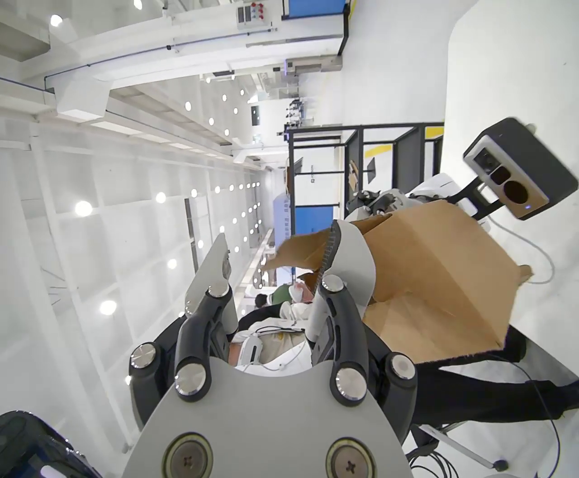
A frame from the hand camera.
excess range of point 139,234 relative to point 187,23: 3.9 feet
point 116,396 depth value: 11.7 feet
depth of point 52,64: 8.8 feet
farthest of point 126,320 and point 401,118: point 126,320
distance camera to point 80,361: 10.6 feet
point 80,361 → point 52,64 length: 14.2 feet
